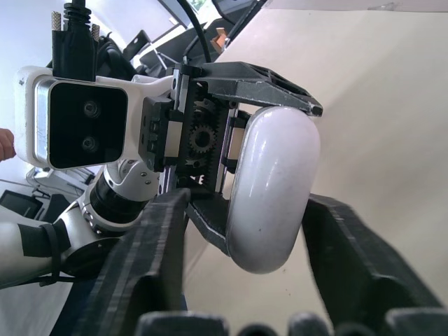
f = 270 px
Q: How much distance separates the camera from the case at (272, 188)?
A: ~2.8 in
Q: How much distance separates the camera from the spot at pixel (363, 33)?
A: ~12.6 in
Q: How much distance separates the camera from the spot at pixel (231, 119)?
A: ~5.6 in
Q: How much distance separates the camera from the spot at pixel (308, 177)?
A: ~2.9 in
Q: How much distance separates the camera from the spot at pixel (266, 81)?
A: ~3.7 in
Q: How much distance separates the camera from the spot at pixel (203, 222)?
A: ~4.9 in
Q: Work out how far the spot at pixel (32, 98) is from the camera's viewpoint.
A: ~4.7 in
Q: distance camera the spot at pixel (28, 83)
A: ~4.7 in
